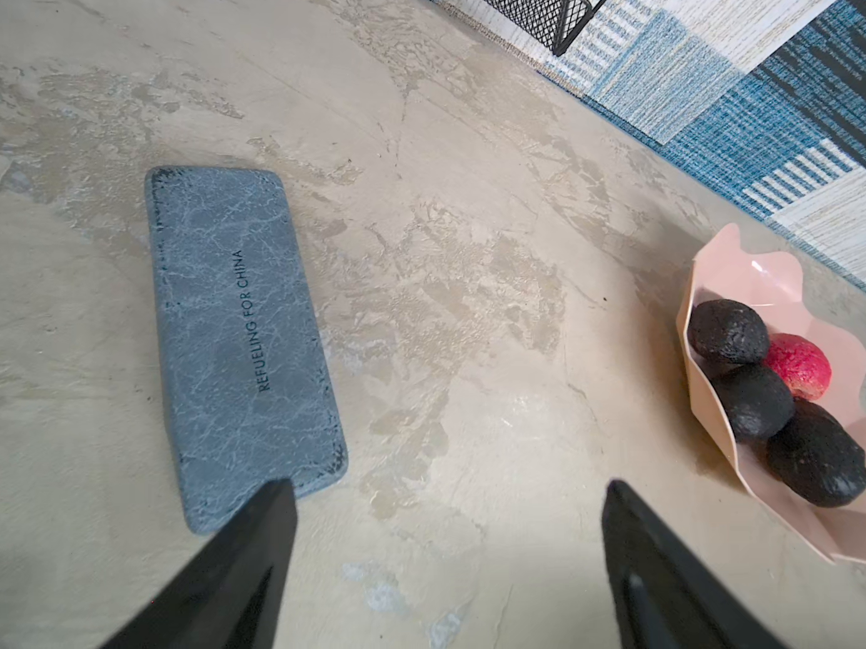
- the flat grey case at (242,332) horizontal side vs hand: Left
- the flat grey case distance along gripper axis: 0.10 metres
